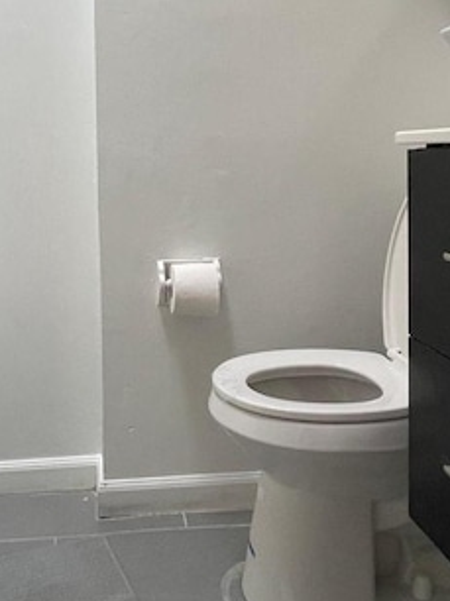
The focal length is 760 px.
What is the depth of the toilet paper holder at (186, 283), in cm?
179.5
